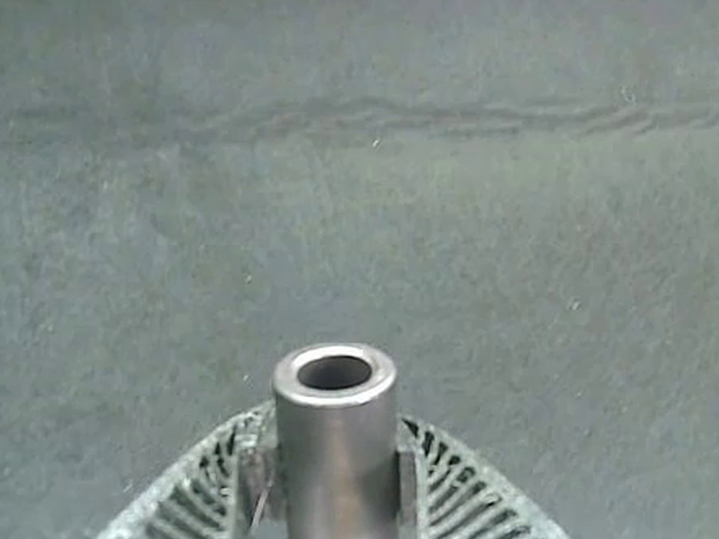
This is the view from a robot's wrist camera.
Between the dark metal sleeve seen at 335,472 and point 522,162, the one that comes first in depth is the dark metal sleeve seen at 335,472.
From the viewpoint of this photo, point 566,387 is 269 mm away.
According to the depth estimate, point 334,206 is 260 mm from the camera.
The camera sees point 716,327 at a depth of 307 mm.
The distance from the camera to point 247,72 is 265 mm.
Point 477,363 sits 260 mm from the camera.
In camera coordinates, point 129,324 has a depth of 222 mm.
